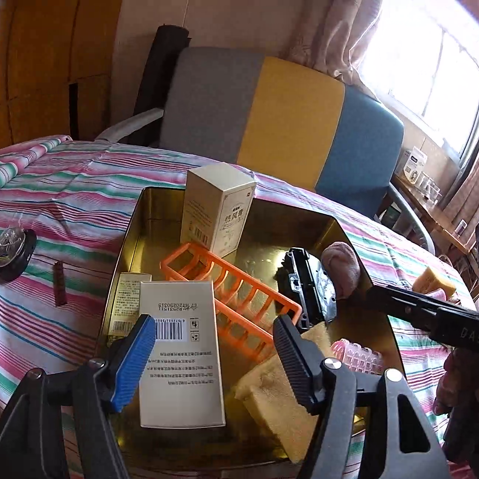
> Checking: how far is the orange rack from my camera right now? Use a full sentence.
In camera coordinates, the orange rack has a depth of 22.9 centimetres.
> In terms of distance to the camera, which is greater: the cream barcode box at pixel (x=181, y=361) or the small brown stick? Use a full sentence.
Out of the cream barcode box at pixel (x=181, y=361) and the small brown stick, the one further from the camera is the small brown stick.
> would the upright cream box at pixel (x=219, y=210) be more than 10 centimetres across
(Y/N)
N.
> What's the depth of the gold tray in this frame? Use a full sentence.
Looking through the camera, the gold tray is about 27.1 centimetres away.
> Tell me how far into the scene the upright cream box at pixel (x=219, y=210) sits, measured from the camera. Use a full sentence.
The upright cream box at pixel (x=219, y=210) is at a depth of 19.9 centimetres.
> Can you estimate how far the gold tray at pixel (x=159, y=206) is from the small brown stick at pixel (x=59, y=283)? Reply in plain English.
Straight-line distance, the small brown stick to the gold tray: 15.1 centimetres.
